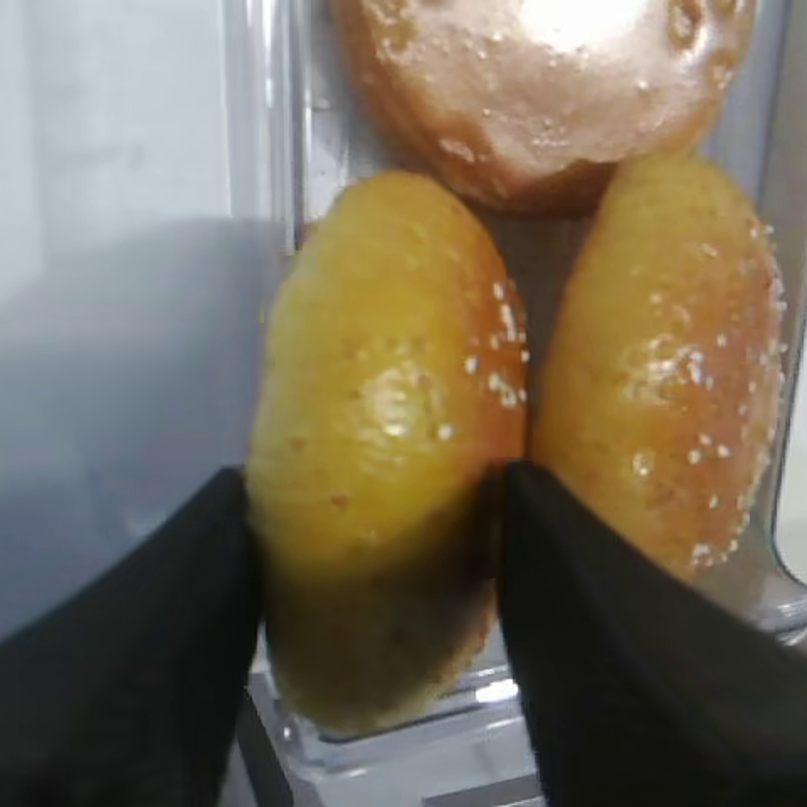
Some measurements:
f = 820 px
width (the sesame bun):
33 mm
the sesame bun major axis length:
85 mm
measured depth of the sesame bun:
104 mm
